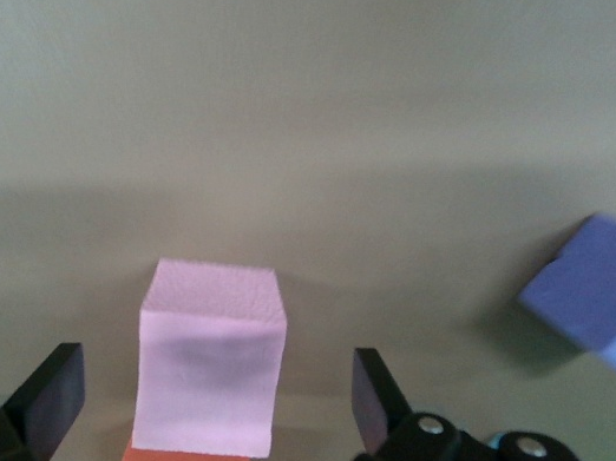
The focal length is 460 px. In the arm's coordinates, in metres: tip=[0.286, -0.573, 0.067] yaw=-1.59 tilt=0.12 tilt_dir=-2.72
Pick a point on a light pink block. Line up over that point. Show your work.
Light pink block: at (210, 357)
Spot straight below the gripper: (219, 356)
Error right in the image ≈ -0.003 m
Error up in the image ≈ 0.000 m
Image right, in the arm's axes = (cos(yaw), sin(yaw)) = (cos(-1.59), sin(-1.59)) = (-0.019, -1.000)
Image up, in the arm's axes = (-sin(yaw), cos(yaw)) = (1.000, -0.019)
Move = error right * image right + error up * image up = -0.003 * (-0.019, -1.000) + 0.000 * (1.000, -0.019) = (0.000, 0.003) m
New position = tip + move = (0.286, -0.573) + (0.000, 0.003) = (0.286, -0.570) m
Distance to move = sqrt(0.000^2 + 0.003^2) = 0.003 m
Lined up to begin with (within 0.02 m)? 0.003 < 0.02, so yes
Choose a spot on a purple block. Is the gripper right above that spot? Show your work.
Purple block: at (581, 291)
Spot straight below the gripper: (219, 356)
Error right in the image ≈ 0.163 m
Error up in the image ≈ 0.009 m
Image right, in the arm's axes = (cos(yaw), sin(yaw)) = (cos(-1.59), sin(-1.59)) = (-0.019, -1.000)
Image up, in the arm's axes = (-sin(yaw), cos(yaw)) = (1.000, -0.019)
Move = error right * image right + error up * image up = 0.163 * (-0.019, -1.000) + 0.009 * (1.000, -0.019) = (0.006, -0.163) m
New position = tip + move = (0.286, -0.573) + (0.006, -0.163) = (0.292, -0.736) m
Distance to move = sqrt(0.006^2 + (-0.163)^2) = 0.163 m
Lined up (within 0.02 m)? 0.163 >= 0.02, so no
